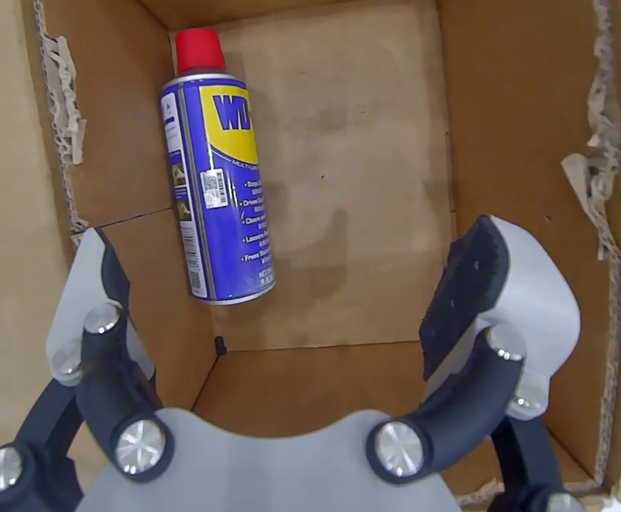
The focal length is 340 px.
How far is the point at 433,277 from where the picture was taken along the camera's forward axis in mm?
292

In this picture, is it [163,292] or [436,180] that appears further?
[436,180]

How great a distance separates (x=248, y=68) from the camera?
0.254m

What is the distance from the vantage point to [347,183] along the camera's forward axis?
27.5cm

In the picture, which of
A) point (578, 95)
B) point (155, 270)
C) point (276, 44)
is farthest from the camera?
point (276, 44)

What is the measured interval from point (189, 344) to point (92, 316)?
0.175 meters

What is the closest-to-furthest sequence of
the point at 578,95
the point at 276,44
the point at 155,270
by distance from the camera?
1. the point at 578,95
2. the point at 155,270
3. the point at 276,44

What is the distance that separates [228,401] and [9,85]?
224 millimetres

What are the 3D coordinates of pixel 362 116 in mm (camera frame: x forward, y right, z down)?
(263, 40, -110)

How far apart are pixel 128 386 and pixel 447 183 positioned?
264mm

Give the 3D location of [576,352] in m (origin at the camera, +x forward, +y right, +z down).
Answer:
(0.171, 0.127, 0.047)

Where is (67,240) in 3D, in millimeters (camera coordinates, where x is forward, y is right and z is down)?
(138, -106, -6)

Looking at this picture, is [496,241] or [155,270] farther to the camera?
[155,270]

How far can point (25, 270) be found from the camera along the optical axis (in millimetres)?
134

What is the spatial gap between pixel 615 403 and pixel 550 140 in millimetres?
120

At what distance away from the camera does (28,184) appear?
12.7cm

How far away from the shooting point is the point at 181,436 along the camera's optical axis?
0.195 feet

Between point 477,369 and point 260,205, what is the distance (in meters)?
0.190

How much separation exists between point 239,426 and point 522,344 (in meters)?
0.198

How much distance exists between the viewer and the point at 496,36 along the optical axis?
18.1cm

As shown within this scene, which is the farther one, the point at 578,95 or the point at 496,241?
the point at 578,95

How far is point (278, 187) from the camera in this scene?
0.277 m

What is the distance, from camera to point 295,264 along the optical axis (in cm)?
29.1
